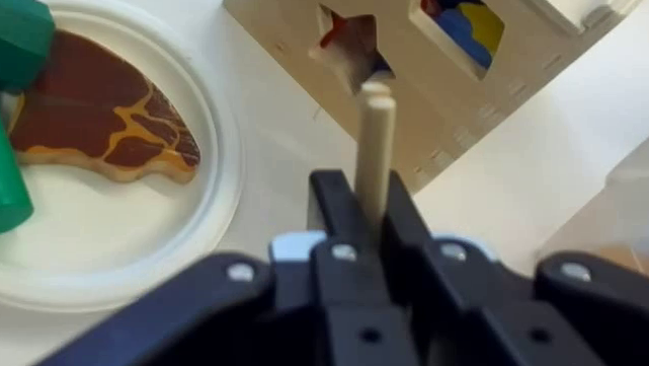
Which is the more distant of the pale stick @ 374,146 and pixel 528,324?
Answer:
pale stick @ 374,146
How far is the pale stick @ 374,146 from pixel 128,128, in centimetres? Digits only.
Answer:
18.7
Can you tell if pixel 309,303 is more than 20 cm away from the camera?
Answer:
No
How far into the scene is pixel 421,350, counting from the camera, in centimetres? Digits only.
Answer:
13.4
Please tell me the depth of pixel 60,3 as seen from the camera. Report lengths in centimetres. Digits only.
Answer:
33.0
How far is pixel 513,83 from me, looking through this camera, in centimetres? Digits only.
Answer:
30.7
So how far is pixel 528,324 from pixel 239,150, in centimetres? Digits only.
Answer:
24.6
